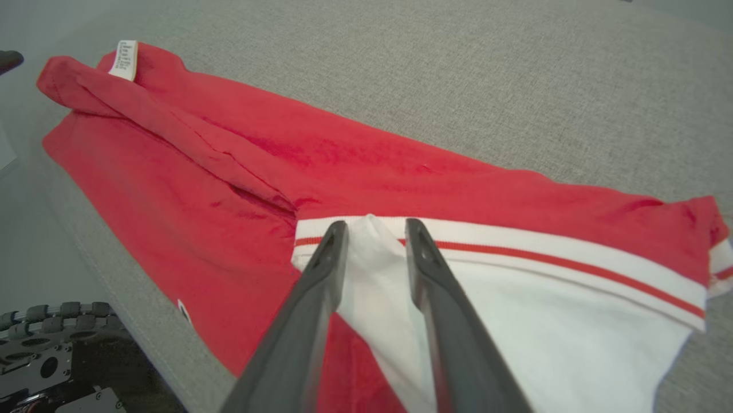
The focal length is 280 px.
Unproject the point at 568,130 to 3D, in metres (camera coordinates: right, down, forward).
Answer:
(0.119, -0.045, 0.166)

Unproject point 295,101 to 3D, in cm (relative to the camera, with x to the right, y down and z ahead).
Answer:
(-4.9, -7.1, 19.2)

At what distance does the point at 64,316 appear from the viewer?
0.350 meters

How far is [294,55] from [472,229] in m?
0.202

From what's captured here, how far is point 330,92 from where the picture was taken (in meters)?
0.204

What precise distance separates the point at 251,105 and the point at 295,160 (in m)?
0.062

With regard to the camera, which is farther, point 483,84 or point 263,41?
point 263,41

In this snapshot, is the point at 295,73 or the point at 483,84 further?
the point at 295,73

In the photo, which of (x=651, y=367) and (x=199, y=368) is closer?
(x=651, y=367)

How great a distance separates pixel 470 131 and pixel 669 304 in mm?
121

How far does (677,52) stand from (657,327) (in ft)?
0.732

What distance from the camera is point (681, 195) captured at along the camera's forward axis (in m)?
0.140

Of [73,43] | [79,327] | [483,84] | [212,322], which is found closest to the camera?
[212,322]

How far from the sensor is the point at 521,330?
11.3 cm

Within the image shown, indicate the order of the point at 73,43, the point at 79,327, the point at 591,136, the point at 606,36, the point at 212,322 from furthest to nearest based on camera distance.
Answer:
the point at 79,327 → the point at 73,43 → the point at 606,36 → the point at 591,136 → the point at 212,322

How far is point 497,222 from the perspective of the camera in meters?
0.127

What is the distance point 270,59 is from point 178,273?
0.179 meters

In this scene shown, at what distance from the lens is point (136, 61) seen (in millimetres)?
207

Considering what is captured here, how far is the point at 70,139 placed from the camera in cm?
22.3

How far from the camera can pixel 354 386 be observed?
11.7 cm

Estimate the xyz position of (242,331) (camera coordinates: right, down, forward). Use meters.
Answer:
(-0.061, 0.061, 0.135)

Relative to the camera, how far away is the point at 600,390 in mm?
104
